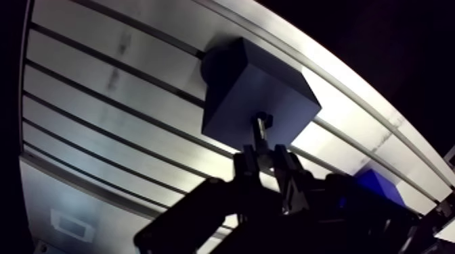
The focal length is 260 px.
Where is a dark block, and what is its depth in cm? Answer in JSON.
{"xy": [256, 84], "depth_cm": 19.3}
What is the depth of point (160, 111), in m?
0.292
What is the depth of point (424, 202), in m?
0.406
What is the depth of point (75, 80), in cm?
26.8
